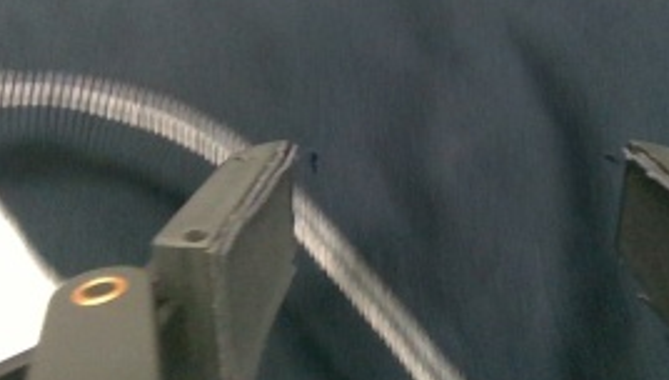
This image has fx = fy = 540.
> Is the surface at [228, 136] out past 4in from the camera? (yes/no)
yes
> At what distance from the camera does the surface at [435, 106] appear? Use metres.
around 0.18m
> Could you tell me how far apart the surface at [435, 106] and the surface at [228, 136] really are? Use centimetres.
around 7cm
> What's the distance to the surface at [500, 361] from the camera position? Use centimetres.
around 15cm
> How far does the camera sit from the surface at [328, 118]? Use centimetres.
around 18cm
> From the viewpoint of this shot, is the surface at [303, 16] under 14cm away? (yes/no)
no
